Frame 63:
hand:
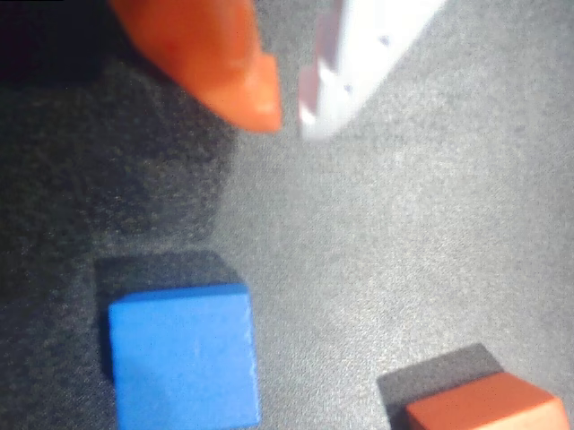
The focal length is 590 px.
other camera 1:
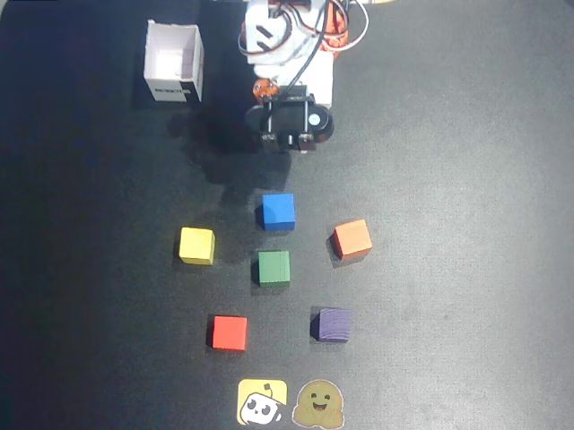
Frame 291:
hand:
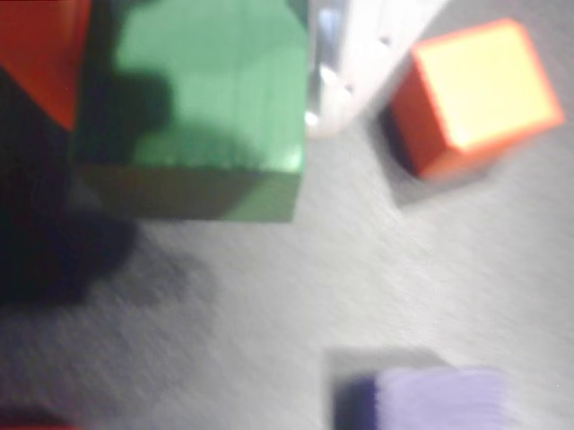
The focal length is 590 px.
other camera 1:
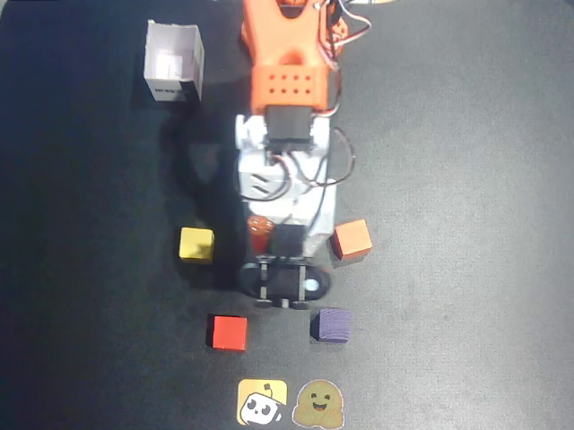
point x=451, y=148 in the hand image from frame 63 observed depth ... 9.3 cm
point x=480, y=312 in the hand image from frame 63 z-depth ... 9.3 cm
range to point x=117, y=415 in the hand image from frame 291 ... 10.4 cm
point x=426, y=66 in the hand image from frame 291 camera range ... 9.9 cm
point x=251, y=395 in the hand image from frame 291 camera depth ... 10.6 cm
